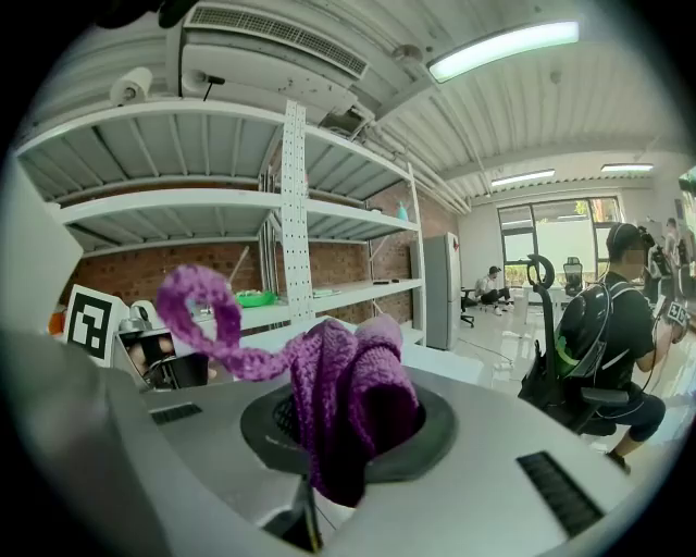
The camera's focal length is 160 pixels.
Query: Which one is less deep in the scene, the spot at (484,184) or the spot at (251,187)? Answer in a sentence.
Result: The closer one is the spot at (251,187).
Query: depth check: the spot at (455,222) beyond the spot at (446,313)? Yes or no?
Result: yes
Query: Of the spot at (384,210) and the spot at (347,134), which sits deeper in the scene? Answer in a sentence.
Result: That's the spot at (384,210).
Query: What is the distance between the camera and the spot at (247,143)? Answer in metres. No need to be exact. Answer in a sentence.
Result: The camera is 0.6 m from the spot at (247,143).
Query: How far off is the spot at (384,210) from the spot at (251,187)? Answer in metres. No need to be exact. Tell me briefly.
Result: Estimated: 1.5 m.
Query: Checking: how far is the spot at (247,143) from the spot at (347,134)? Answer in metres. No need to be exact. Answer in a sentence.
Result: It's about 1.2 m.
